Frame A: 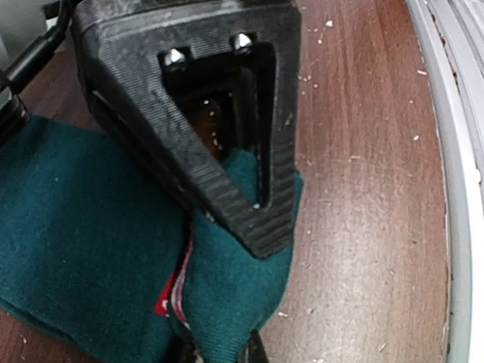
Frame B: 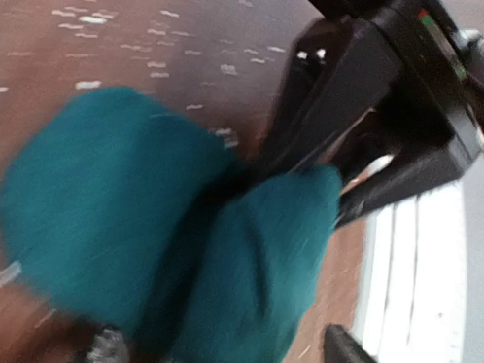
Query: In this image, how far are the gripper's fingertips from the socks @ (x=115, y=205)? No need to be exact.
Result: Close to 6 centimeters.
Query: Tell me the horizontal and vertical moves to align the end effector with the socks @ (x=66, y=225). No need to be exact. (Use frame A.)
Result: About 6 centimeters to the left and 2 centimeters up.
